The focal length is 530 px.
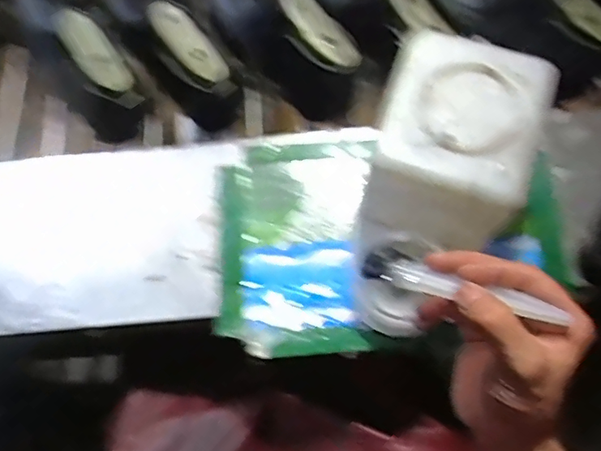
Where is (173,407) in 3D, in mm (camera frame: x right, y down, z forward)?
(-153, 219, 641)

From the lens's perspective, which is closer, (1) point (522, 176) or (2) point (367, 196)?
(1) point (522, 176)

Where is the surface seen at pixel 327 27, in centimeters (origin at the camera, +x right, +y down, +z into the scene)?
(3.1, -23.0, 61.9)

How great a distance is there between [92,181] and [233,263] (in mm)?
217

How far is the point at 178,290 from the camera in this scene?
58.0cm

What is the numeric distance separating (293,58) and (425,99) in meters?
0.26

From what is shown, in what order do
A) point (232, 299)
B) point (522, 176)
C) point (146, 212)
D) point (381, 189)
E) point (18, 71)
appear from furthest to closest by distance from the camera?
point (18, 71) > point (146, 212) > point (232, 299) > point (381, 189) > point (522, 176)

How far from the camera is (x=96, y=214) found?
2.095 feet

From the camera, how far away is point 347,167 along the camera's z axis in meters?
0.59

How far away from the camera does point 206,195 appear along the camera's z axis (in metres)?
0.61

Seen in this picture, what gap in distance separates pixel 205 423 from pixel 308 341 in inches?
6.18

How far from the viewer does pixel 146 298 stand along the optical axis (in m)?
0.58

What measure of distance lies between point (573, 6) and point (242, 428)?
0.62m

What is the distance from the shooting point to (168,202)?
0.62m

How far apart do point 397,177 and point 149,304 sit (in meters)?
0.30

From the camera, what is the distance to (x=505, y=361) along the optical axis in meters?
0.32

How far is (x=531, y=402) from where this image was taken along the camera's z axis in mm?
330

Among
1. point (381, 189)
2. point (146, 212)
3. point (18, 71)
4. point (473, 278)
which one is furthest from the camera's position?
point (18, 71)

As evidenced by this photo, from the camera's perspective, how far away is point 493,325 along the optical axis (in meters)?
0.33

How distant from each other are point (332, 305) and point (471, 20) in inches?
18.30

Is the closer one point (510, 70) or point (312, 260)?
point (510, 70)

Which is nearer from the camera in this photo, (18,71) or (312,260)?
(312,260)

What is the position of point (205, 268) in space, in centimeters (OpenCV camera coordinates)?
(-10.4, 4.7, 58.3)
